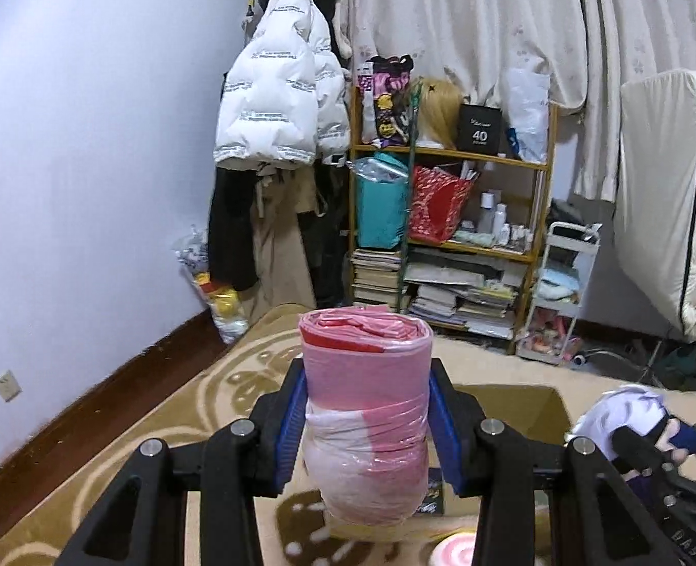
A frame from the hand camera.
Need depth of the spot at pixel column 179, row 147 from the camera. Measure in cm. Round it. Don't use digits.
one hundred two centimetres
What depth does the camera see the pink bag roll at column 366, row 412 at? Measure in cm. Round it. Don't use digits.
ten centimetres
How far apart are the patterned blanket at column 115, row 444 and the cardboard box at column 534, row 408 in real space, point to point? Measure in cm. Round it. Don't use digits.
fifty-nine centimetres
